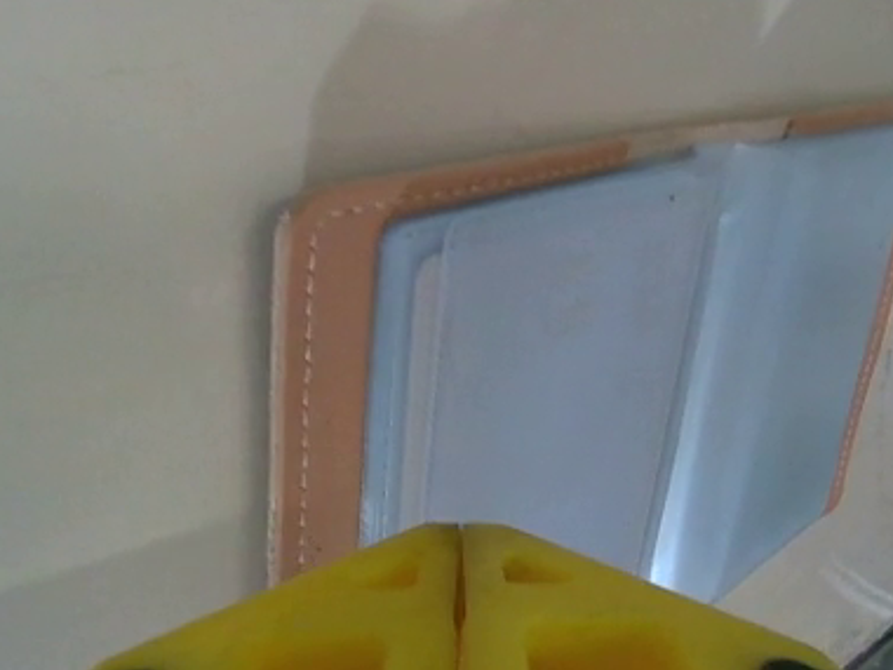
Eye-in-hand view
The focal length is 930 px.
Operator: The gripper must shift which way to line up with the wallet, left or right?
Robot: Right
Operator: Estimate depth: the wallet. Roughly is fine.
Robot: 5 in
